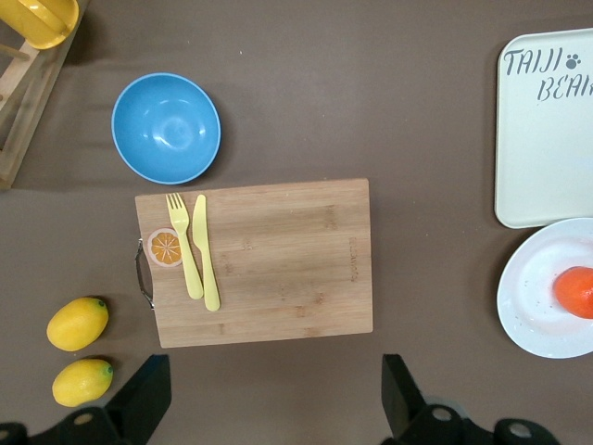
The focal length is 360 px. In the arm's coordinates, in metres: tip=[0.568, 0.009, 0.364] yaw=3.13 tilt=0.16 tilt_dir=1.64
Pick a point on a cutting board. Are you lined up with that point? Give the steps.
Cutting board: at (291, 243)
Going straight down, the gripper lands at: (288, 209)
Error right in the image ≈ 0.003 m
Error up in the image ≈ -0.049 m
Image right, in the arm's axes = (cos(yaw), sin(yaw)) = (cos(3.13), sin(3.13)) = (-1.000, 0.012)
Image up, in the arm's axes = (-sin(yaw), cos(yaw)) = (-0.012, -1.000)
Move = error right · image right + error up · image up = 0.003 · (-1.000, 0.012) + (-0.049) · (-0.012, -1.000) = (-0.002, 0.049) m
Goal = tip + move = (0.568, 0.009) + (-0.002, 0.049) = (0.566, 0.058) m
Distance to move = √((-0.002)² + 0.049²) = 0.049 m
Lined up (within 0.02 m)? 0.049 ≥ 0.02, so no
